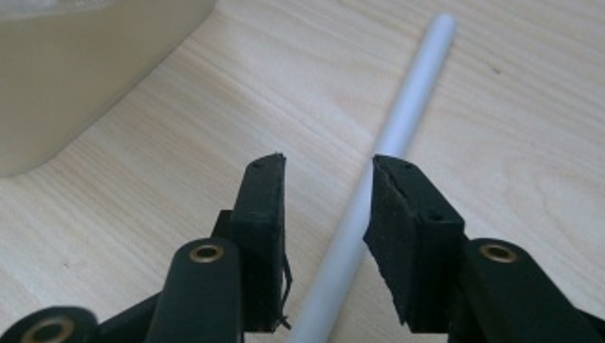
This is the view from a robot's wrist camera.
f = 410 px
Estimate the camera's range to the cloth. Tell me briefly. I don't see the cloth anywhere in the frame.
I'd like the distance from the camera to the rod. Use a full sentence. The photo places the rod at a depth of 16.9 centimetres.
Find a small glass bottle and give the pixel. There isn't a small glass bottle in this view.
